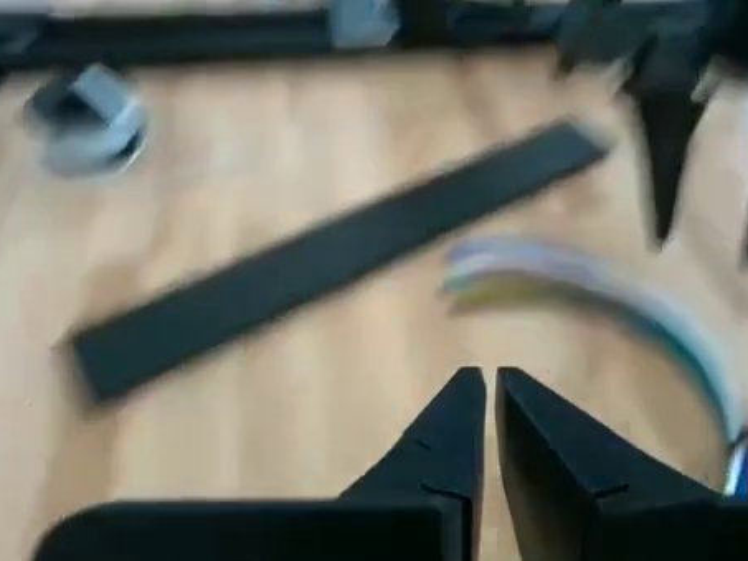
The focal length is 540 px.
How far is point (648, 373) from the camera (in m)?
0.317
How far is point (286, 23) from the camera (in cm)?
48.4
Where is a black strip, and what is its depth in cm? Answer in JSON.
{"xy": [200, 315], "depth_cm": 31.5}
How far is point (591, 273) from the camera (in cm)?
36.1
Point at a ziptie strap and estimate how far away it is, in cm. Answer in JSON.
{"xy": [501, 266], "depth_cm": 35.9}
